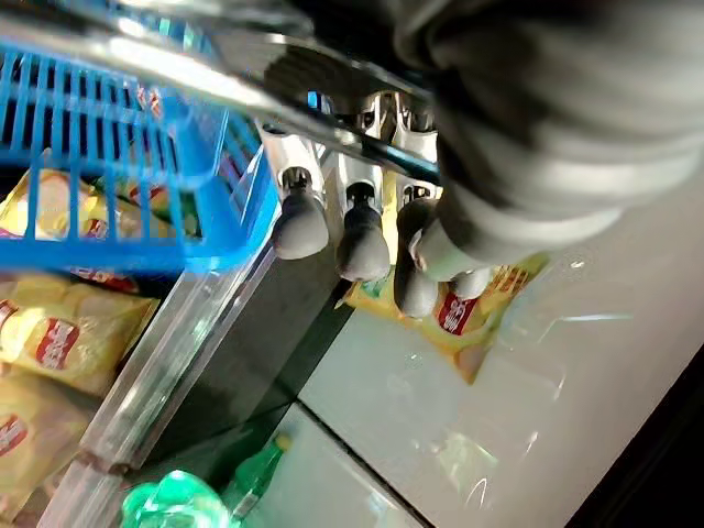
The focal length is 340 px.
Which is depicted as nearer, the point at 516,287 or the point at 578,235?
the point at 578,235

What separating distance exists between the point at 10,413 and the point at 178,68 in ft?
2.285

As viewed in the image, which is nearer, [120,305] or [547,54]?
[547,54]

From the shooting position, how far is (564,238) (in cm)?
7.3

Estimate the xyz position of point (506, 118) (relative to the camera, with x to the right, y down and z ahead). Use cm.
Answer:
(2.3, -2.6, 5.4)

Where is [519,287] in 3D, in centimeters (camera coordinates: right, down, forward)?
(20.9, 0.4, 44.7)

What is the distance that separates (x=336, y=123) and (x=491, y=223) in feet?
0.154

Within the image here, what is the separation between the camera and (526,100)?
50 millimetres

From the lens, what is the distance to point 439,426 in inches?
20.98

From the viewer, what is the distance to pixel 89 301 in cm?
56.2

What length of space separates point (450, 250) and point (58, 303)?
67.1 cm

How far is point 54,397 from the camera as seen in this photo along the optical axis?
1.759 ft

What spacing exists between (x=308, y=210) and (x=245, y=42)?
0.181 ft

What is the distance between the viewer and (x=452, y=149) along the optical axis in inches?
2.61

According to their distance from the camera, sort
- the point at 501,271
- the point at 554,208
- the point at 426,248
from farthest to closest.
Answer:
the point at 501,271, the point at 426,248, the point at 554,208

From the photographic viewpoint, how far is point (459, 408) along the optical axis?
52.9 centimetres

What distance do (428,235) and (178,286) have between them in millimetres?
265

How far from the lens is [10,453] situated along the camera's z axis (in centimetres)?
49.6

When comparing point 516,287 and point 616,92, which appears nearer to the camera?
point 616,92

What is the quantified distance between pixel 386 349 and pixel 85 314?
49.0 cm

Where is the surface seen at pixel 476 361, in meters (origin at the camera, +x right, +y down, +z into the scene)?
(0.154, 0.101, 0.449)

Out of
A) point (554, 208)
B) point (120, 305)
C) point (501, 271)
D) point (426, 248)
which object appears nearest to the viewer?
point (554, 208)

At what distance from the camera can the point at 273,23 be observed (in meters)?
0.063
